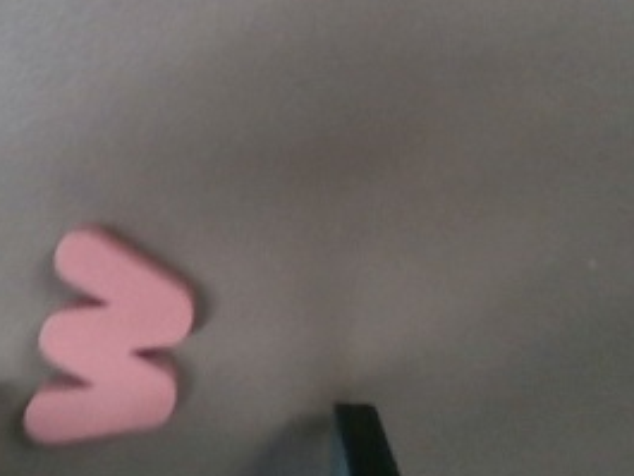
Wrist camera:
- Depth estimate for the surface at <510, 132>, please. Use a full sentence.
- Looking through the camera, the surface at <510, 132> is about 164 mm away.
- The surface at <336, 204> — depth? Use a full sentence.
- The z-distance from the camera to the surface at <336, 204> is 163 mm.
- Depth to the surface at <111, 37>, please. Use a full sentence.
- The camera sees the surface at <111, 37> at a depth of 153 mm.
